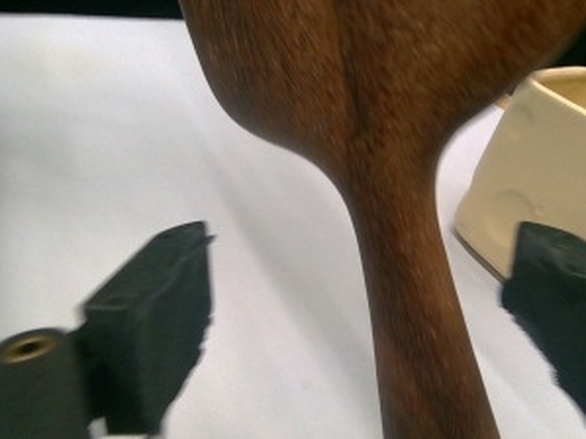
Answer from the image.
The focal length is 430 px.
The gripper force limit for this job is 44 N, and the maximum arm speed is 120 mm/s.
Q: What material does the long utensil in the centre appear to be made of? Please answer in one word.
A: Wood
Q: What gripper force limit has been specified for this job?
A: 44 N
Q: From this vantage point, how far off is the spot @ (420, 308)? A rough figure will do.
A: 10 centimetres
Q: Tell me the distance from the viewpoint to the surface at (55, 240). A rough figure will do.
A: 23 centimetres
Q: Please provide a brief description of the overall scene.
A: A brown object with a broad upper part and a narrower handle extends down the middle of the view, above a white surface. A cream-coloured vessel stands at the right, partly out of view. Dark gripper fingers are visible at the lower left and the right edge.
Q: Please determine how far apart the surface at (230, 404) and the spot @ (420, 308) are. A rough figure will do.
A: 11 centimetres
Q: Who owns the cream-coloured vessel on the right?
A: The photo does not show who owns the vessel.
